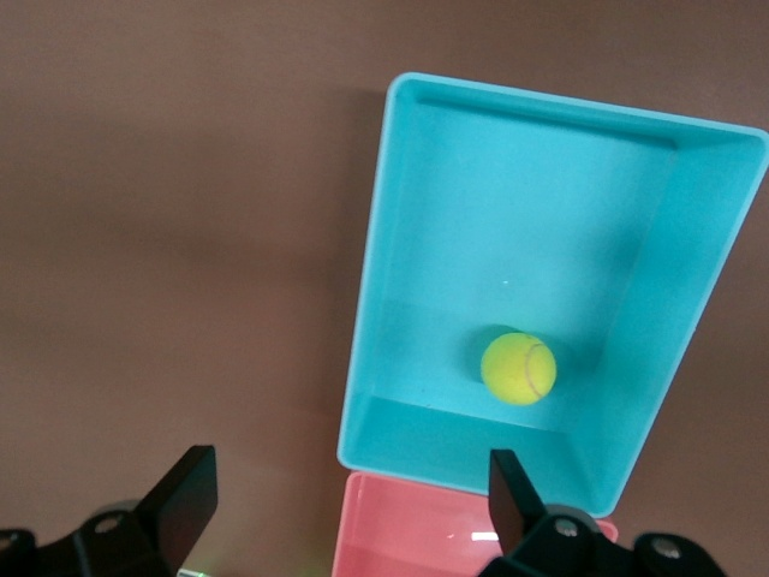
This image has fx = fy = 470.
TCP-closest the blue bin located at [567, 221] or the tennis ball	the tennis ball
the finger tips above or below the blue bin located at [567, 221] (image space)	below
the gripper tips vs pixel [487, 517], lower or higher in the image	higher
